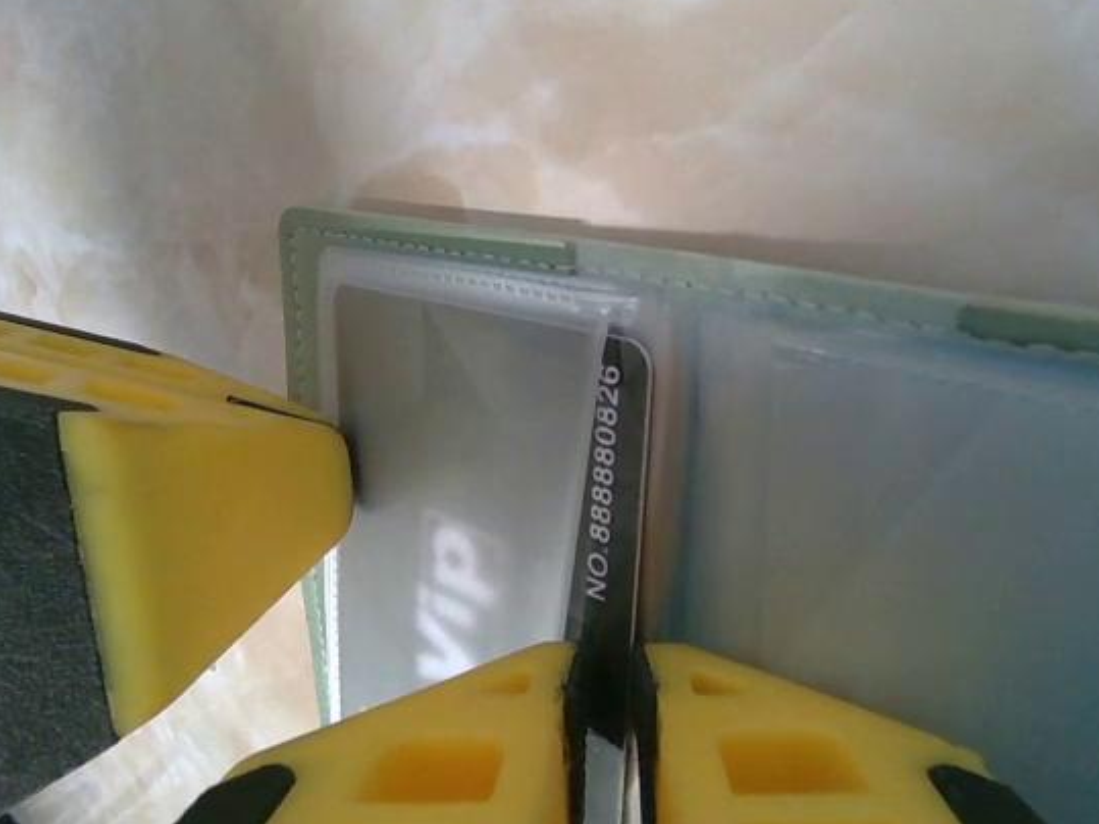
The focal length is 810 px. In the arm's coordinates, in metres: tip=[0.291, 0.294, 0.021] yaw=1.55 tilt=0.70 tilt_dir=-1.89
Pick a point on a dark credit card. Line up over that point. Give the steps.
Dark credit card: at (622, 472)
Where the gripper would land: (613, 681)
Offset right in the image ≈ -0.002 m
Offset up in the image ≈ 0.025 m
Image right, in the arm's axes = (cos(yaw), sin(yaw)) = (cos(1.55), sin(1.55)) = (0.021, 1.000)
Image up, in the arm's axes = (-sin(yaw), cos(yaw)) = (-1.000, 0.021)
Move = offset right × image right + offset up × image up = -0.002 × (0.021, 1.000) + 0.025 × (-1.000, 0.021) = (-0.025, -0.001) m
Goal = tip + move = (0.291, 0.294) + (-0.025, -0.001) = (0.266, 0.293) m
Distance to move = √((-0.025)² + (-0.001)²) = 0.025 m
Already lined up (within 0.02 m)? 0.025 ≥ 0.02, so no
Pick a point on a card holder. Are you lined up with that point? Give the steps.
Card holder: at (447, 251)
Where the gripper would land: (613, 681)
Offset right in the image ≈ -0.034 m
Offset up in the image ≈ 0.046 m
Image right, in the arm's axes = (cos(yaw), sin(yaw)) = (cos(1.55), sin(1.55)) = (0.021, 1.000)
Image up, in the arm's axes = (-sin(yaw), cos(yaw)) = (-1.000, 0.021)
Move = offset right × image right + offset up × image up = -0.034 × (0.021, 1.000) + 0.046 × (-1.000, 0.021) = (-0.047, -0.033) m
Goal = tip + move = (0.291, 0.294) + (-0.047, -0.033) = (0.244, 0.261) m
Distance to move = √((-0.047)² + (-0.033)²) = 0.057 m
Lined up (within 0.02 m)? 0.057 ≥ 0.02, so no
